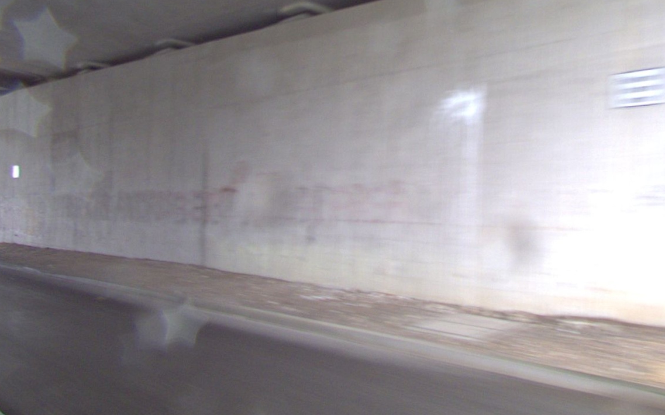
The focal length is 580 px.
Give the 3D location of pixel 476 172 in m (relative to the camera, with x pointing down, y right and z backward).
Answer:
(-0.49, 2.09, -8.24)

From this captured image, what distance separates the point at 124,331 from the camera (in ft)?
57.1

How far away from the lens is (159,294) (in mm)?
10165

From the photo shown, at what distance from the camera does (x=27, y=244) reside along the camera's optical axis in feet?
77.6

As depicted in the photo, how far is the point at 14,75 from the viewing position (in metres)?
25.9

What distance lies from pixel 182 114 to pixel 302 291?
6.71 meters

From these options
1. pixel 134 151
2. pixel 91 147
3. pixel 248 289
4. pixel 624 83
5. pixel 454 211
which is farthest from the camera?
pixel 91 147

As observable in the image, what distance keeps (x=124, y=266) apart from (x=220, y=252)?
3.32 m

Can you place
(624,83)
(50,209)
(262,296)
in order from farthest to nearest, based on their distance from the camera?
(50,209)
(262,296)
(624,83)

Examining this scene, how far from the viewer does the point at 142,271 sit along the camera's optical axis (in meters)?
14.2

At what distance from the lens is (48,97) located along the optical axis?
22.3m

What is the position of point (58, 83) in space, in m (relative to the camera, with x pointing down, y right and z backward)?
(-4.96, -11.11, -25.79)

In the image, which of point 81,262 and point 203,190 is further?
point 81,262

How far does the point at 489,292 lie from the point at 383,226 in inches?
89.3

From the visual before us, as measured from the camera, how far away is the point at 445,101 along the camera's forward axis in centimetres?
871

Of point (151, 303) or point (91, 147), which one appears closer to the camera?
point (151, 303)

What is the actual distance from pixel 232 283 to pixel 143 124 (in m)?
6.74

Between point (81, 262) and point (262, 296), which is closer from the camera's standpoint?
point (262, 296)

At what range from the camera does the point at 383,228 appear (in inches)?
379

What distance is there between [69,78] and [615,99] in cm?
2147

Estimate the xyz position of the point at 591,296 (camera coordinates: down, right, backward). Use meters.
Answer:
(1.07, 3.21, -6.89)

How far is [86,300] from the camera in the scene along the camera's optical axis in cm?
1058

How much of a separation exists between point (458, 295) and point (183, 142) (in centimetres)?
884
